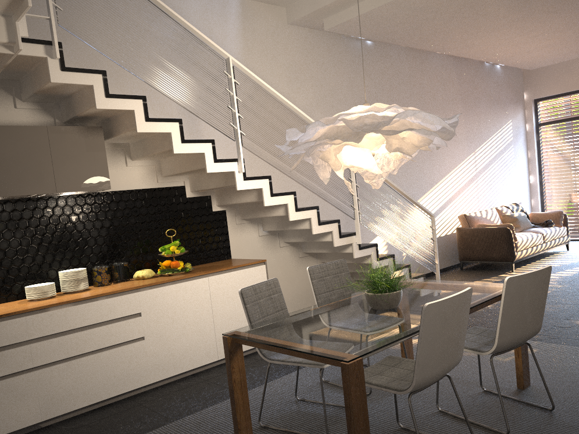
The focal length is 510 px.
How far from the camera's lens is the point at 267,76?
6.07 meters

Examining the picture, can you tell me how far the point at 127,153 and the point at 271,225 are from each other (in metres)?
1.74

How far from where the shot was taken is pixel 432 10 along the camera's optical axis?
6.04 meters

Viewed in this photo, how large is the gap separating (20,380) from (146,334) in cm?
99

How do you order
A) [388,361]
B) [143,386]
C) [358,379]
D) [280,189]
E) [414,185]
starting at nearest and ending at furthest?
[358,379] → [388,361] → [143,386] → [280,189] → [414,185]

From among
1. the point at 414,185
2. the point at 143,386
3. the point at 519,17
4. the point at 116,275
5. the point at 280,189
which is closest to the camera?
the point at 143,386

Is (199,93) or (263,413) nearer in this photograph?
(263,413)

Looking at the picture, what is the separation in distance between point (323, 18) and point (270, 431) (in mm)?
4853

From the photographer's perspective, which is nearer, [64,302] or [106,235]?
[64,302]

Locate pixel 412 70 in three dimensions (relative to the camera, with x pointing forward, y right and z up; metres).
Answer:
(8.02, 1.88, 2.24)

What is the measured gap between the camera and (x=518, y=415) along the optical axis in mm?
3075

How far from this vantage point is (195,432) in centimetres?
332

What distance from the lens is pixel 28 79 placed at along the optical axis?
4078 mm

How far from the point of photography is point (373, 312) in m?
3.14

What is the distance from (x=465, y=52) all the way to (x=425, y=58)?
601 mm

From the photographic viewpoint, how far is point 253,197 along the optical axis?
5.00m

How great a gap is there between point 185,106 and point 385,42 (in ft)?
12.7

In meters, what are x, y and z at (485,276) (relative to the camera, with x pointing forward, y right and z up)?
(7.64, 2.91, -0.88)

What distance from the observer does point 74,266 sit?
447 centimetres

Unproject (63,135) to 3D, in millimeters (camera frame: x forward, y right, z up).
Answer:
(4140, -1802, 648)

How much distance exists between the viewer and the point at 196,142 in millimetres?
4325

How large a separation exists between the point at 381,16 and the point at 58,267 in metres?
4.40
